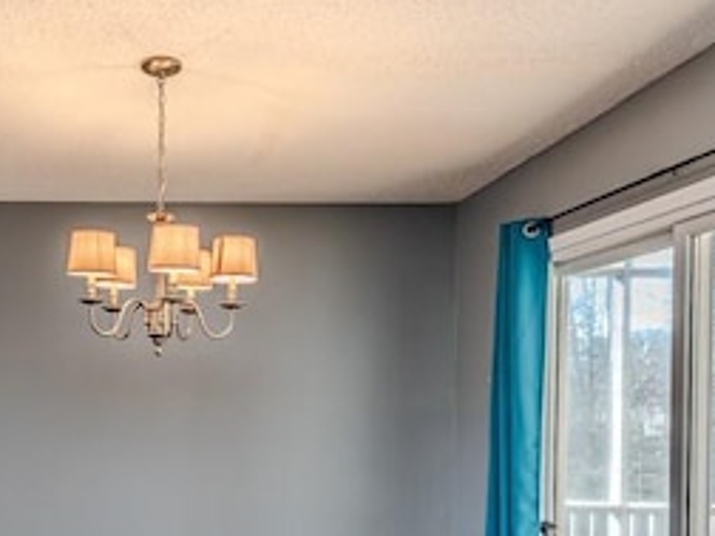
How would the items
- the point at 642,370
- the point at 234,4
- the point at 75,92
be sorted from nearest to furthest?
the point at 234,4
the point at 75,92
the point at 642,370

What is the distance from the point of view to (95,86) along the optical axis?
3.07 m

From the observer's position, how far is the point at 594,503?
4.29 metres

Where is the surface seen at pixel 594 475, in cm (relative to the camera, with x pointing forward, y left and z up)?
(429, -109, -101)

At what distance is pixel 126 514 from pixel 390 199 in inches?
94.2

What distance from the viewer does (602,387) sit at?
13.8 ft

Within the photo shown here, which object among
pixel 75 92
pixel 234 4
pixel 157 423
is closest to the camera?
pixel 234 4

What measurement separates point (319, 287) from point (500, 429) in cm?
150

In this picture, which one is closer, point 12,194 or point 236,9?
point 236,9

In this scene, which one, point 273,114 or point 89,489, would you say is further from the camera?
point 89,489

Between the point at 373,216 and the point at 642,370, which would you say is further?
the point at 373,216

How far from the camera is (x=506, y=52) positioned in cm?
307

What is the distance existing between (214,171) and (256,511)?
1981mm

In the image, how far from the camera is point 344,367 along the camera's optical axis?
5.09 m

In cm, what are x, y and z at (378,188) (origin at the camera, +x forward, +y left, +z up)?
(487, -8, 41)

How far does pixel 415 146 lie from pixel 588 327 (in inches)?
45.2

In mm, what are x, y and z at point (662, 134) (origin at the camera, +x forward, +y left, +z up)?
(3324, -999, 427)

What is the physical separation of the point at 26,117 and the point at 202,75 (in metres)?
0.84

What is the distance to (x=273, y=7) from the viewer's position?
102 inches

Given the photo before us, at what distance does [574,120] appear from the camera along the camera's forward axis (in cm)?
381

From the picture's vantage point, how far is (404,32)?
2.84m

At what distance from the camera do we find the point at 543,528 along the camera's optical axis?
394 centimetres

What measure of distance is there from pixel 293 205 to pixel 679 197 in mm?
2449
